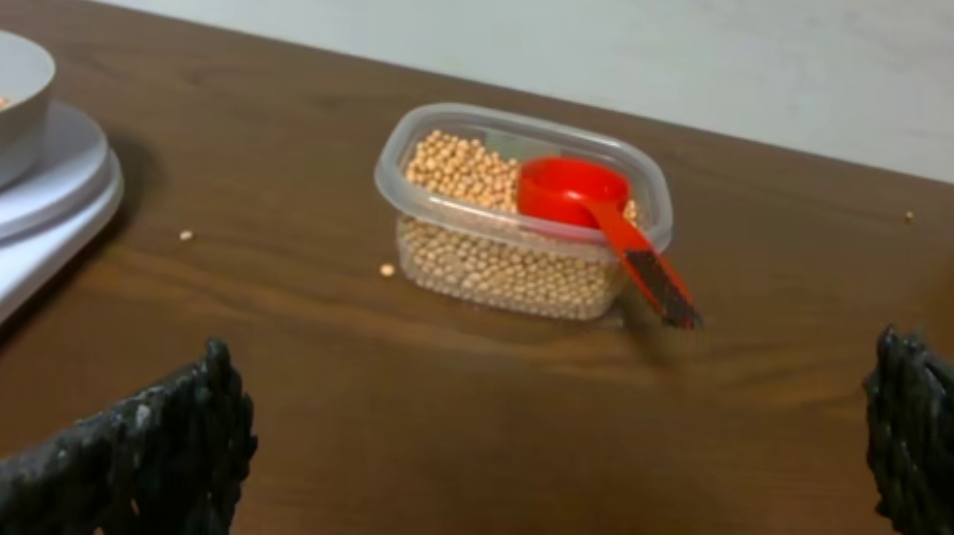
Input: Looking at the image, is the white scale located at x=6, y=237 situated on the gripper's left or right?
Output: left
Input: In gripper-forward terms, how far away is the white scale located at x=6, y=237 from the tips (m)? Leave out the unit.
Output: 0.170
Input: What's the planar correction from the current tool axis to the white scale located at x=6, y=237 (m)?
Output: 0.243 left, 0.067 down
